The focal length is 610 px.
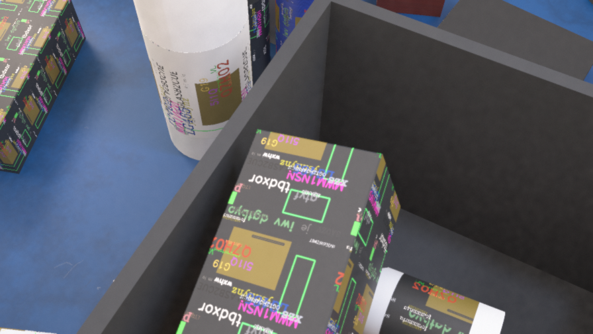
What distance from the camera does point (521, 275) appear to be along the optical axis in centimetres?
54.1

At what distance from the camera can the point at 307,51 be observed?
40.9 centimetres

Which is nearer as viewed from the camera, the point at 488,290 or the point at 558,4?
the point at 488,290

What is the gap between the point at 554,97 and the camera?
1.265 ft

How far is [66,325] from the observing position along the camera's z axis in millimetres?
513

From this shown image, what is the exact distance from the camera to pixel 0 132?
0.548 metres

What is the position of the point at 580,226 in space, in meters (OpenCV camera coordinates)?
(0.219, 0.046, 0.472)

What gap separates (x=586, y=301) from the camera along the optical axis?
530mm

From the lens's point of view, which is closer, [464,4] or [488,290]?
[488,290]

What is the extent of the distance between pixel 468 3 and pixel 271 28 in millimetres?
221

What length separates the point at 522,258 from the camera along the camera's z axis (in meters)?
0.543

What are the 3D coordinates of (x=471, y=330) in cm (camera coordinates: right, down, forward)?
(9.7, 9.1, 33.9)

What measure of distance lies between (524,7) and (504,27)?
91 mm

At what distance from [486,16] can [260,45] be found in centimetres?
25.5

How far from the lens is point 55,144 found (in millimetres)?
610

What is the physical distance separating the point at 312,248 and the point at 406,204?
0.933 feet

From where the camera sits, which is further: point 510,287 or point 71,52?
point 71,52
